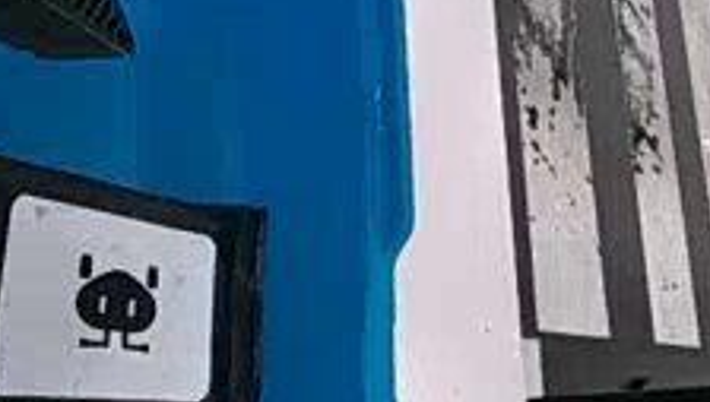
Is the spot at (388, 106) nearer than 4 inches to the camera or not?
Nope
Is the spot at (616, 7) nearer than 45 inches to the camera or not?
Nope
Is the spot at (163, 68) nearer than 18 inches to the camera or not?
Yep
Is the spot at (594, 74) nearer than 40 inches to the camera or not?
Nope
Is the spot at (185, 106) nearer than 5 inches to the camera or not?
Nope
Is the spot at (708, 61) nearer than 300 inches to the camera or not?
Yep
